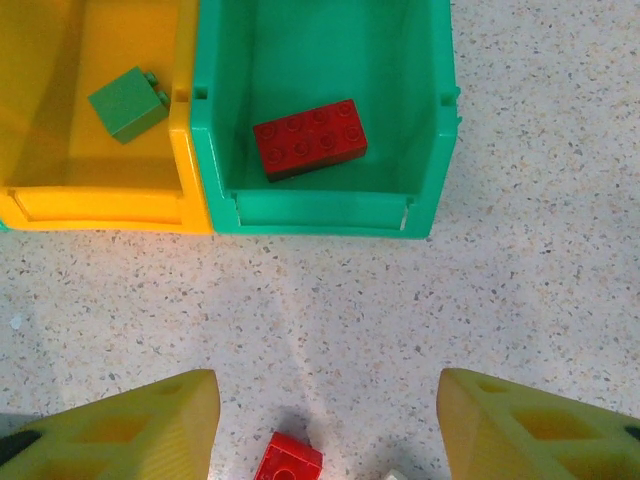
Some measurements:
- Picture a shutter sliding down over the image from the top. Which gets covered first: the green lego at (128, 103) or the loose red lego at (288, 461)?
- the green lego
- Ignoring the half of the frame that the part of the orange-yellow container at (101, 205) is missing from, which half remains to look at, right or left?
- left
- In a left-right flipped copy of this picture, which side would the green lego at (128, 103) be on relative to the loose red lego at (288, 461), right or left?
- right
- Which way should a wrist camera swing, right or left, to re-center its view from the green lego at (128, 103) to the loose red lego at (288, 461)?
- right
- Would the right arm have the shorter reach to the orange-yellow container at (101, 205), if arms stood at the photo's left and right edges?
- no
